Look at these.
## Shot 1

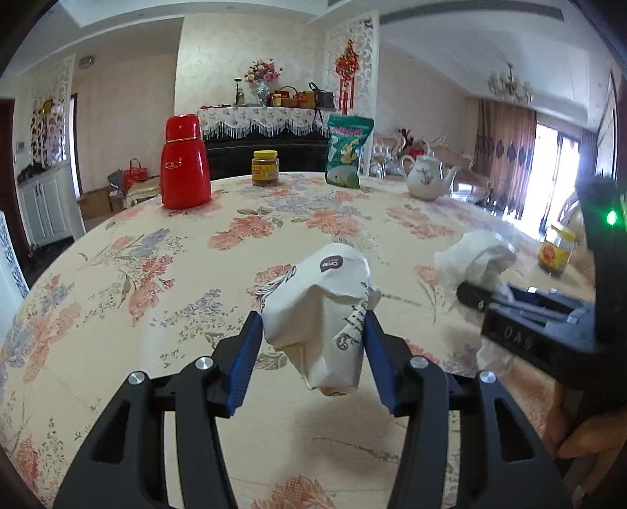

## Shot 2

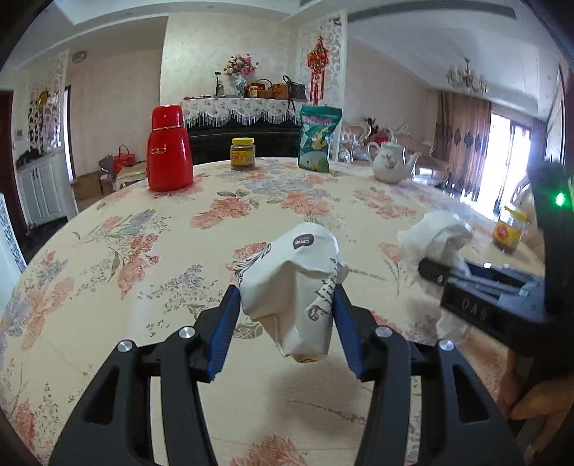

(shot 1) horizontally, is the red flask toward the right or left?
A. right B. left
B
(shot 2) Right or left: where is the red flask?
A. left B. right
A
